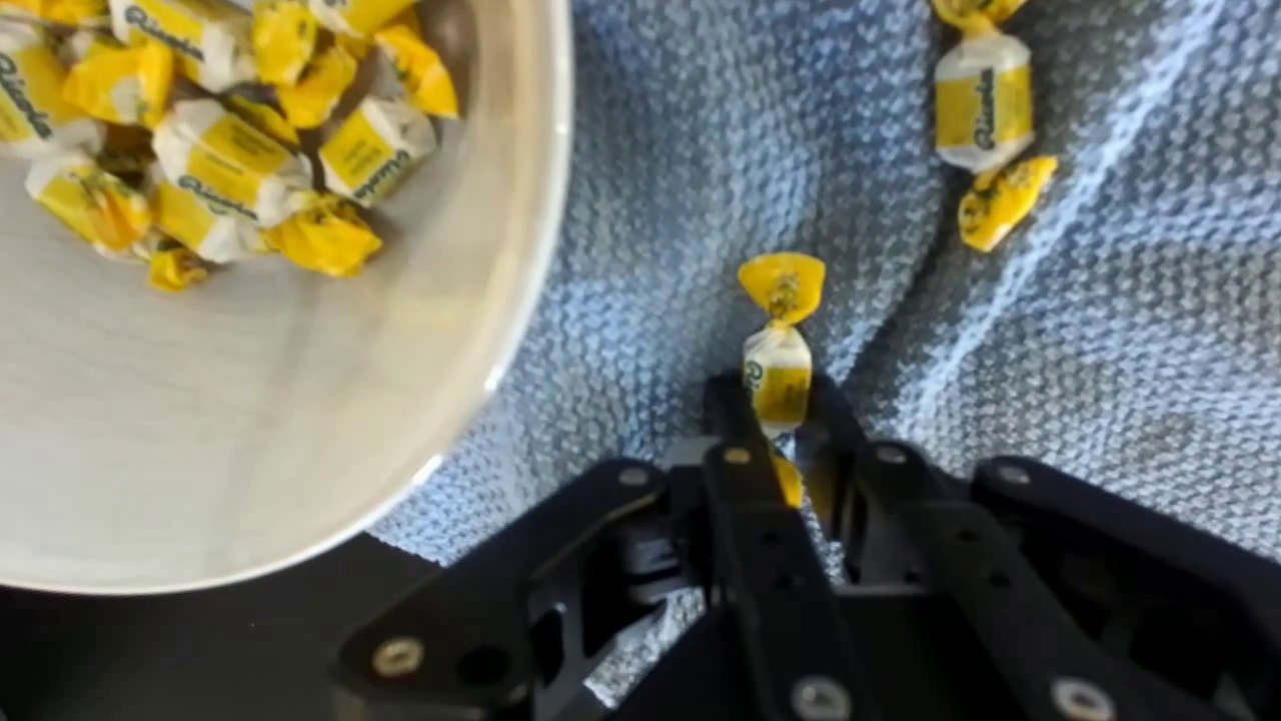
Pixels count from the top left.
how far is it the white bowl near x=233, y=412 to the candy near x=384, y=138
2.3 inches

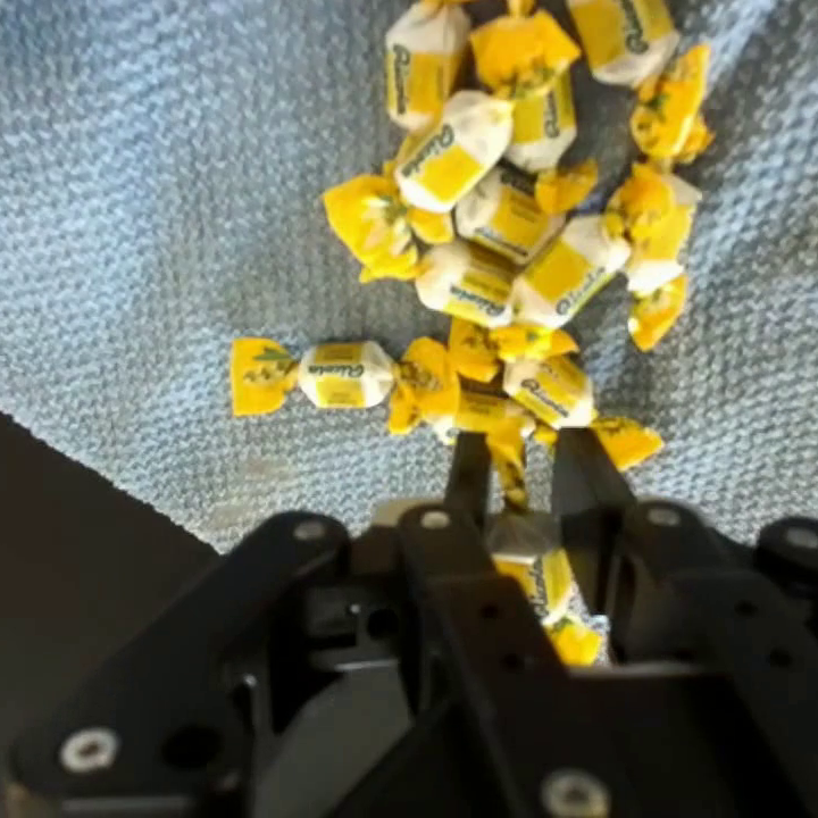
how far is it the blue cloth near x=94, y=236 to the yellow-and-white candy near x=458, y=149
3.9 inches

